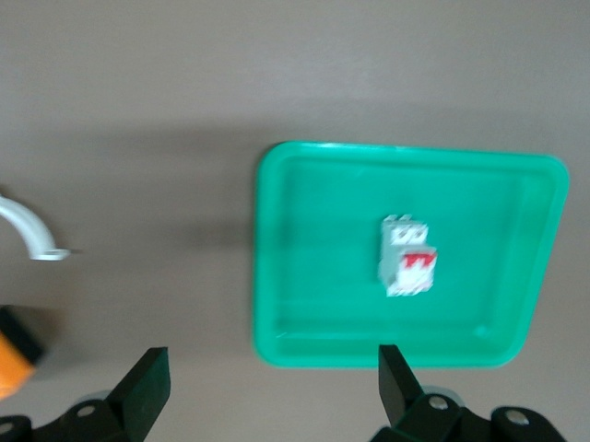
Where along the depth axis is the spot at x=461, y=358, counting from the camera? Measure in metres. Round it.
Its depth is about 0.44 metres.
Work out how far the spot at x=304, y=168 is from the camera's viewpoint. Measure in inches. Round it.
I'd say 15 inches.
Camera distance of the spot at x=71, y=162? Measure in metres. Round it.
Its depth is about 0.36 metres.
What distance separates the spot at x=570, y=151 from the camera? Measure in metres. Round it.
Estimated at 0.40 metres.
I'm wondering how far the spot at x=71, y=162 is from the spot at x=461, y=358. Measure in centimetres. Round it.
I get 50 centimetres.
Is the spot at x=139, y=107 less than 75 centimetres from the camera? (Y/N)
Y
